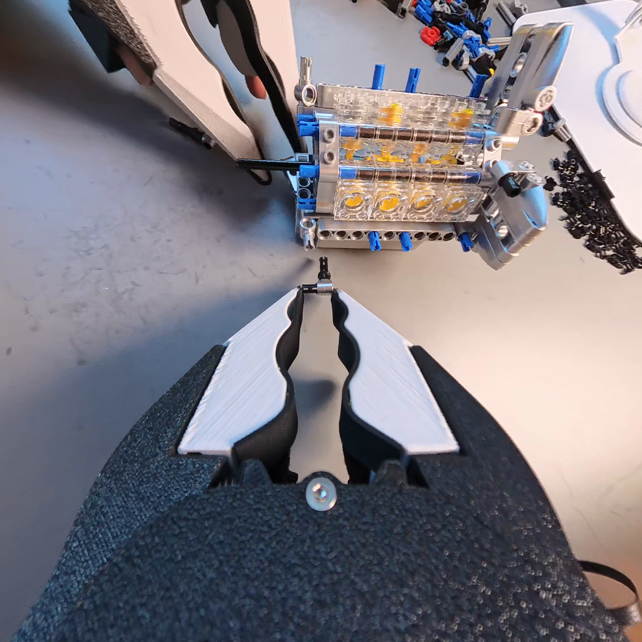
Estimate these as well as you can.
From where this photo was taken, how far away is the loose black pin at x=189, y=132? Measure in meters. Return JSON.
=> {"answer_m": 0.169}
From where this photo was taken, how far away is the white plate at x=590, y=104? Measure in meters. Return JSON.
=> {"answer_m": 0.220}
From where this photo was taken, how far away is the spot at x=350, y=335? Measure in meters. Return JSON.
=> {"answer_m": 0.101}
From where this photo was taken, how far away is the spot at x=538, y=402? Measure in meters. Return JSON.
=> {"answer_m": 0.168}
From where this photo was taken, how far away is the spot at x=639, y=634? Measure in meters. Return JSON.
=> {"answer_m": 0.148}
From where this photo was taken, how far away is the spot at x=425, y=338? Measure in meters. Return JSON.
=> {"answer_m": 0.167}
